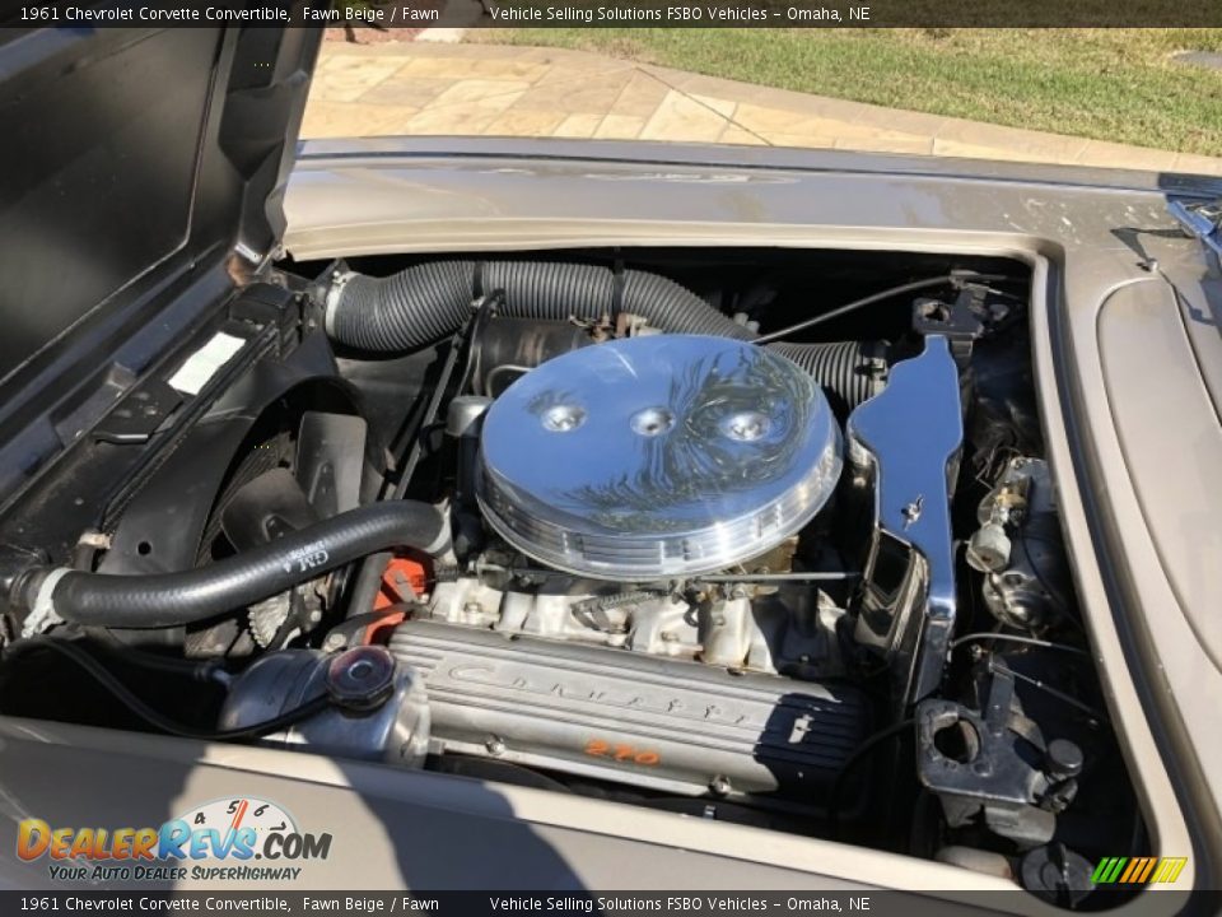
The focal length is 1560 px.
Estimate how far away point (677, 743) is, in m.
1.685
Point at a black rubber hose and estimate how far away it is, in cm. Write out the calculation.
Location: (236, 569)
Edges: (33, 611), (446, 524)
Size in pixels = √((446 - 33)² + (611 - 524)²) = 422 px
Actual size ≈ 43.4 cm
Distance = focal length · actual size / size in pixels = 1560 · 43.4 / 422 = 160.4 cm
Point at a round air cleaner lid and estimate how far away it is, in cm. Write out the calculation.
Location: (657, 457)
Edges: (481, 475), (838, 437)
Size in pixels = √((838 - 481)² + (475 - 437)²) = 359 px
Actual size ≈ 40.5 cm
Distance = focal length · actual size / size in pixels = 1560 · 40.5 / 359 = 176.0 cm
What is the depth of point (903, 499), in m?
1.688
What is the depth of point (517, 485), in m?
1.746
